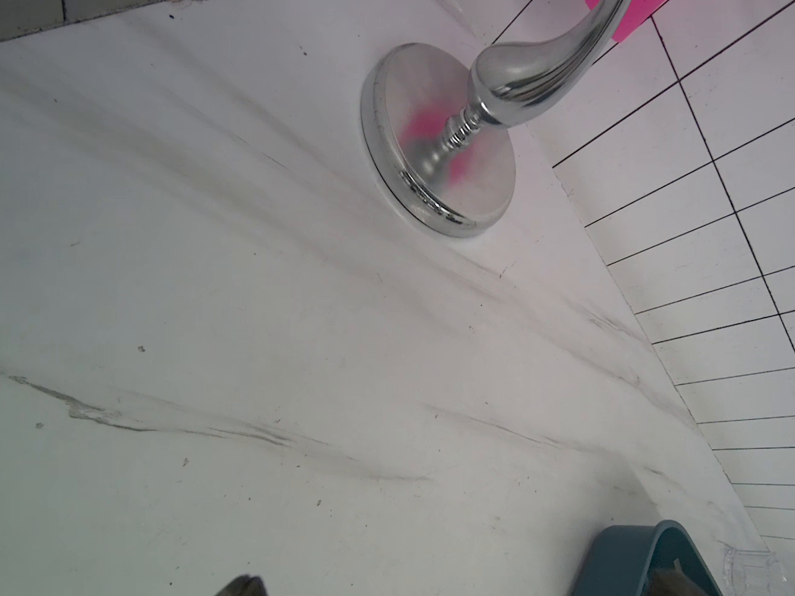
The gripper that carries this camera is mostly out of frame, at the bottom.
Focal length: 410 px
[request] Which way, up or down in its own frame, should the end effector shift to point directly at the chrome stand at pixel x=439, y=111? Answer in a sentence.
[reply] For pointing at the chrome stand at pixel x=439, y=111, the required vertical shift in the gripper's own frame is up.
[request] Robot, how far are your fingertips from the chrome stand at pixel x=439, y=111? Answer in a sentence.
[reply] From the fingertips, the distance to the chrome stand at pixel x=439, y=111 comes to 13.4 in.
